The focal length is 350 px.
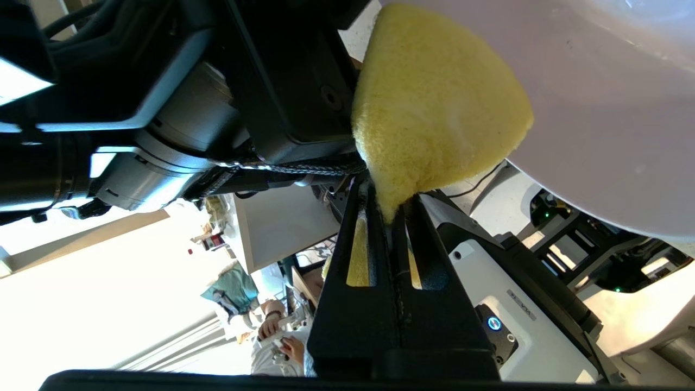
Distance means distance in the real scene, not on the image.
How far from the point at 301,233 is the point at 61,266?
2.429m

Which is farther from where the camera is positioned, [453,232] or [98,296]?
[98,296]

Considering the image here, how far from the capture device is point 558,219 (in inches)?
37.36

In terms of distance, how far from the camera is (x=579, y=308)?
46.4 cm

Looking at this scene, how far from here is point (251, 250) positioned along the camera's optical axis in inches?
72.99

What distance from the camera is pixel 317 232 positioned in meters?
2.156

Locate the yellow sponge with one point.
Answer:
(434,103)

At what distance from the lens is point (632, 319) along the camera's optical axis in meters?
0.896

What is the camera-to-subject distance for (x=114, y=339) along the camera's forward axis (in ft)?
10.394

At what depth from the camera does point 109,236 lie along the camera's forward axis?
3.289m

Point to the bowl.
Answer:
(608, 108)

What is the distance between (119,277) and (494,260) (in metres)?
3.654

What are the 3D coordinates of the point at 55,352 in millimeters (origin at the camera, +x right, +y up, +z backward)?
(-2473, -1308, -2912)

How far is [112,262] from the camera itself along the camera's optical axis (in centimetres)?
318.7

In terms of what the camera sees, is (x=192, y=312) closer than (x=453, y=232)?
No

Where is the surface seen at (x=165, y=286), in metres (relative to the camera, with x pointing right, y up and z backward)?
(-1.804, -0.876, -3.413)

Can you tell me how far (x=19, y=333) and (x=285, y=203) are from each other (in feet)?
8.463

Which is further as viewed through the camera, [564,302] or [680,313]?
[680,313]

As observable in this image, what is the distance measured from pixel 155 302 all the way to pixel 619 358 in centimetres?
359.7
